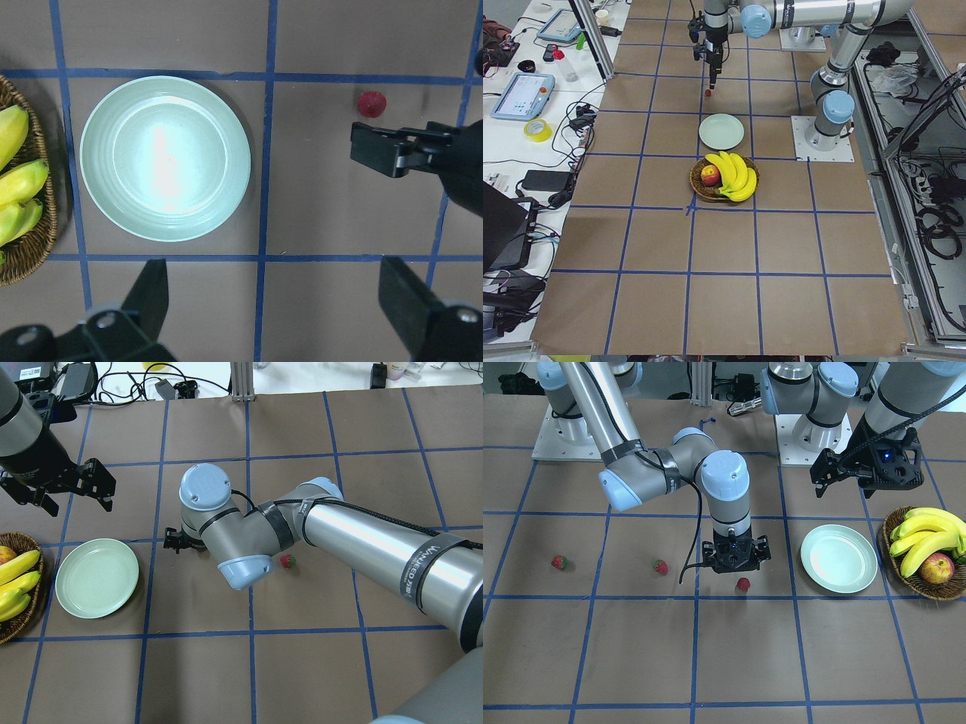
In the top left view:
Compute the depth of the plate at <165, 226> in camera coordinates. A rough figure will do.

about 441 mm

Which way is the plate at <165, 226> from the fingertips, left or right, and how far? A rough figure will do.

120 mm to the left

